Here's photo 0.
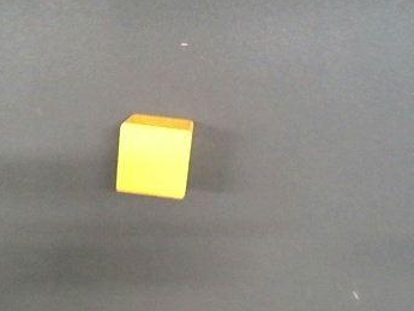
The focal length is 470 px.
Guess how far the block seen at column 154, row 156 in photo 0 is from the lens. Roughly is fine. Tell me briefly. Around 33 cm.
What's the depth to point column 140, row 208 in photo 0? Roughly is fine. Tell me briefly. 39 cm or so.
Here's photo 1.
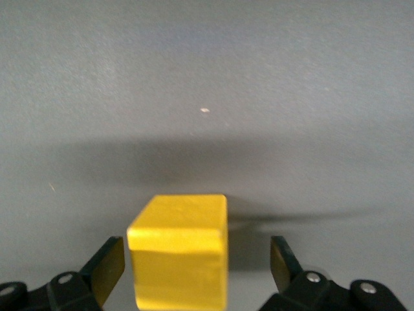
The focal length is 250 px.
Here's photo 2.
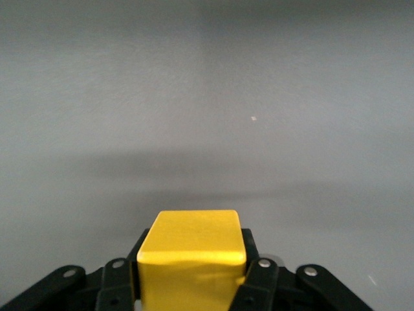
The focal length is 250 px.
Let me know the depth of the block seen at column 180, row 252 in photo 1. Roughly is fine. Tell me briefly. Roughly 12 cm.
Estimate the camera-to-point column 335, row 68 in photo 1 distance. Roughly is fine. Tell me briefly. 15 cm.
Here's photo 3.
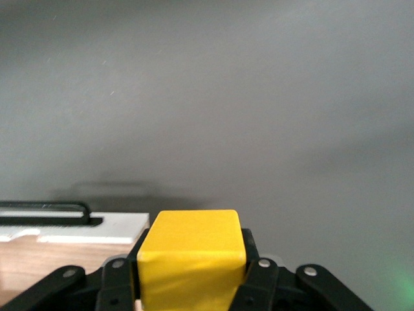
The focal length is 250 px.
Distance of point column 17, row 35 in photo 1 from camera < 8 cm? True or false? False
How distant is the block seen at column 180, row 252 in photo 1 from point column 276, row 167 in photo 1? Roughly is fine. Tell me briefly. Looks like 8 cm.
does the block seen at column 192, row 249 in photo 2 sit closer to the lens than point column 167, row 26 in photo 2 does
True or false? True
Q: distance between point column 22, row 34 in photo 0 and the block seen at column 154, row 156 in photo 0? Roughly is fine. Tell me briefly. ~15 cm
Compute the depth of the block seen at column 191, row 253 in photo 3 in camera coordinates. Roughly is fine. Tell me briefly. The camera is 11 cm from the block seen at column 191, row 253 in photo 3.
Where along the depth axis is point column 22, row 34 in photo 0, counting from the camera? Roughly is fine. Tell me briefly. It's roughly 36 cm from the lens.
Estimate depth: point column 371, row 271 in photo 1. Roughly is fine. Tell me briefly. It's roughly 18 cm from the lens.
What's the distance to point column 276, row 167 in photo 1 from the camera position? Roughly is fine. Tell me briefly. Roughly 17 cm.
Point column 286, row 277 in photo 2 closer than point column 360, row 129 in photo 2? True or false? True
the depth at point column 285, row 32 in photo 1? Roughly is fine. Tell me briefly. Somewhere near 15 cm.
